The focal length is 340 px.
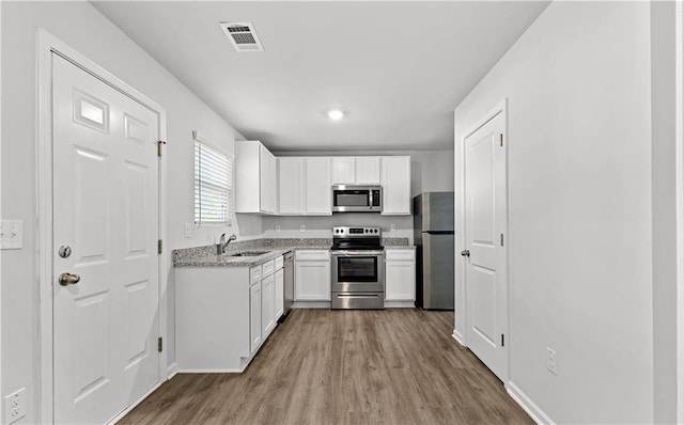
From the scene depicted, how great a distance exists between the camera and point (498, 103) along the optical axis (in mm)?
2613

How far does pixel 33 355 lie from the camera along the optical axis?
5.19ft

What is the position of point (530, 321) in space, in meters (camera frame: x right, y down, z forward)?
(1.21, 0.70, 2.19)

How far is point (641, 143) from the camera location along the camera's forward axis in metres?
1.36

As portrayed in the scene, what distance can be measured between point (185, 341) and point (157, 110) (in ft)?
6.10

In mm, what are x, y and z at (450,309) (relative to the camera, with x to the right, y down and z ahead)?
(1525, 1359, 4805)

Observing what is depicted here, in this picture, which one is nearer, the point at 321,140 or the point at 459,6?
the point at 459,6

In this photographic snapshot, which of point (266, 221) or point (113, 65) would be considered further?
point (266, 221)

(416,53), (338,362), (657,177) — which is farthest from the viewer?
(338,362)

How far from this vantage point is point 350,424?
206 centimetres

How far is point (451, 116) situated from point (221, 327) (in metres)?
3.29

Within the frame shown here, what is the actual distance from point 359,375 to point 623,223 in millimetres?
2081

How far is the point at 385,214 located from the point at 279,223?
1.77 metres

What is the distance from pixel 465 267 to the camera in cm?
331

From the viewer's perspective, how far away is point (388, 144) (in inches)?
210

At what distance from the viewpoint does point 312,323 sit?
4.28 meters

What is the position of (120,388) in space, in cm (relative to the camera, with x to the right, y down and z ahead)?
(-141, 111, 217)

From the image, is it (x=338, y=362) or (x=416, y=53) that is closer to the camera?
(x=416, y=53)

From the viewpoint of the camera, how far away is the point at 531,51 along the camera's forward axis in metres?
2.17

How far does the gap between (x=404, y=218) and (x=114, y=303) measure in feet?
14.2

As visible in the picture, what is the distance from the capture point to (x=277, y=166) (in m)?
5.40

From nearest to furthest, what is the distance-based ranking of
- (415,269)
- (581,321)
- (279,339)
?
(581,321) < (279,339) < (415,269)

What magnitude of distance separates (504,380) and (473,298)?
761 millimetres
